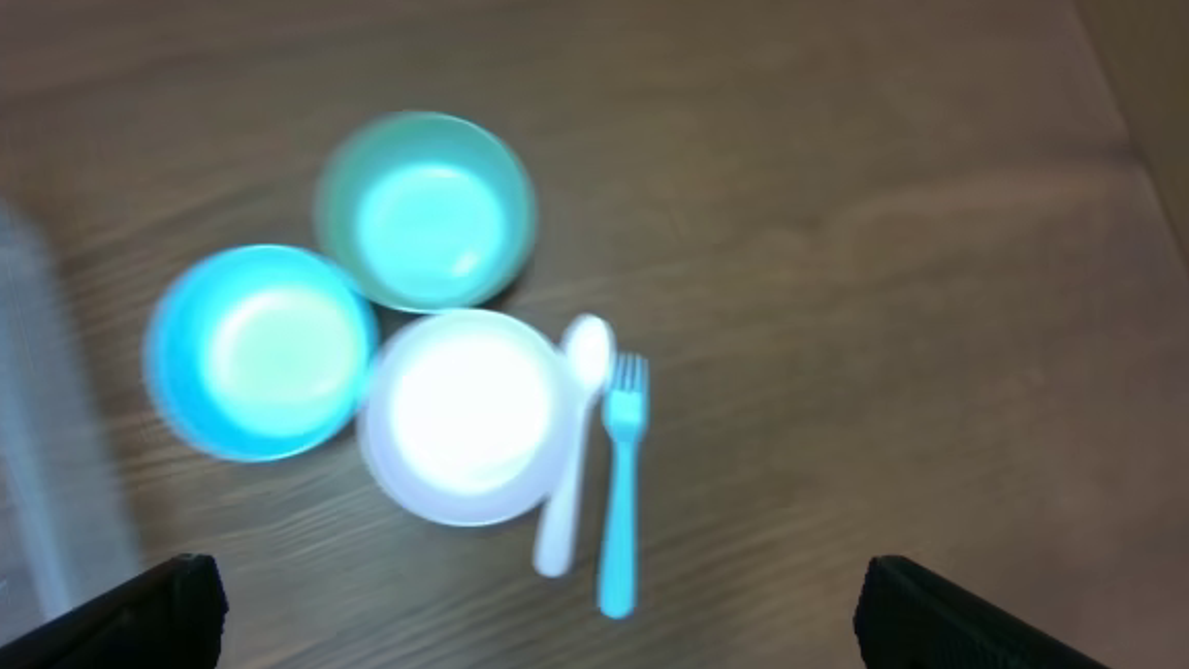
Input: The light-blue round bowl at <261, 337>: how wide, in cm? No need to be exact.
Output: 13 cm
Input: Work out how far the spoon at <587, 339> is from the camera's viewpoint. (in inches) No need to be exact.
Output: 17 in
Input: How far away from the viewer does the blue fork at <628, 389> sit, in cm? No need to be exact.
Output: 42 cm
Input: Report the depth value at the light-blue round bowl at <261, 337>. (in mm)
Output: 417 mm
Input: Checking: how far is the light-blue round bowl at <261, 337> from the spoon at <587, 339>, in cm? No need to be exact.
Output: 20 cm
